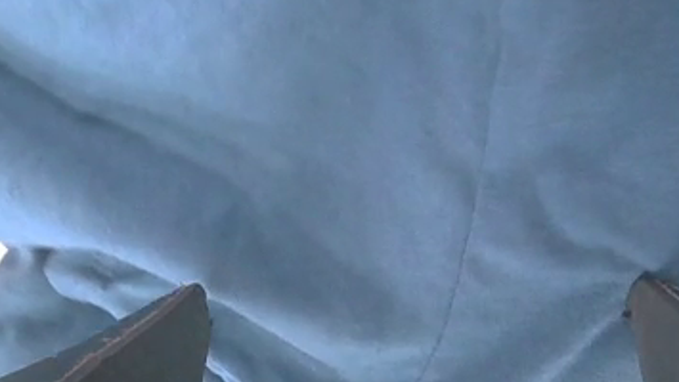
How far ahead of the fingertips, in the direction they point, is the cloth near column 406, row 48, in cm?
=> 3.6 centimeters along the approach axis.
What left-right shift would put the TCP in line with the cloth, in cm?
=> Best guess: 0.3 centimeters to the left.
